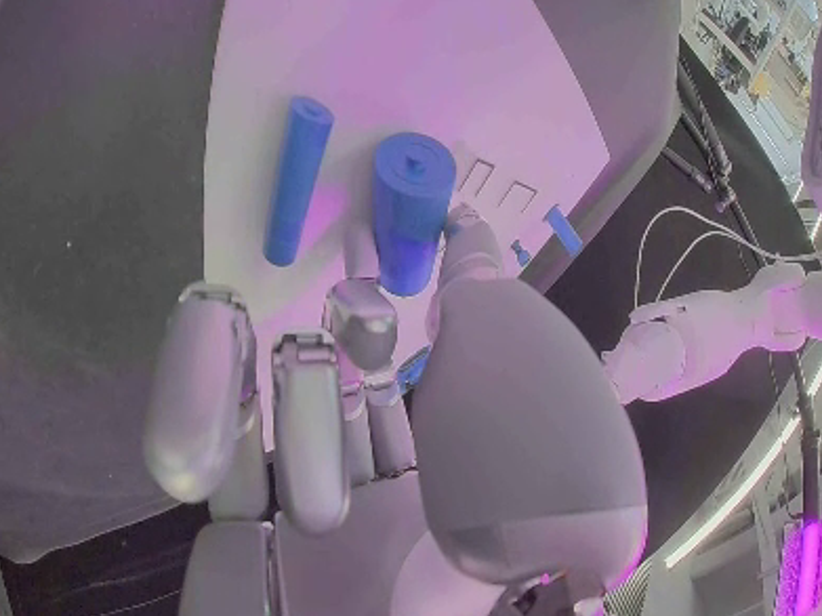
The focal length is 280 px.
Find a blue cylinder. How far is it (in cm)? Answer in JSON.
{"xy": [310, 125], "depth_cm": 6.8}
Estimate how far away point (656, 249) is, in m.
0.59
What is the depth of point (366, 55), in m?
0.07
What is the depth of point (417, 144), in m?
0.10
